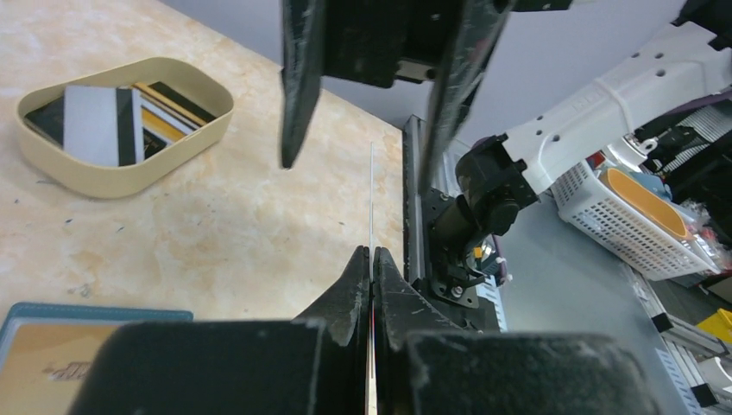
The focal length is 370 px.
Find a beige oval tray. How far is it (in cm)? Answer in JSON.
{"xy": [95, 181], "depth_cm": 28.7}
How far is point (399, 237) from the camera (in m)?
0.47
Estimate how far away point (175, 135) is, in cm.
36.1
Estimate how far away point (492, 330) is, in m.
0.07
